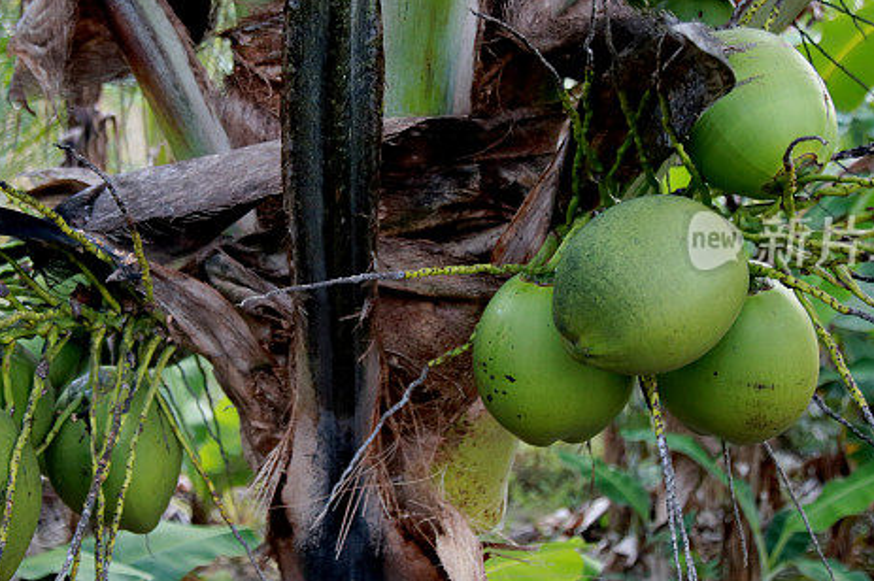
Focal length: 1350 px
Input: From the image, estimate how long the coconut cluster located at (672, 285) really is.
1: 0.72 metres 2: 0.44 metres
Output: 2
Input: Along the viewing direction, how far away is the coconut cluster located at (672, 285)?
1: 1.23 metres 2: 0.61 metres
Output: 1
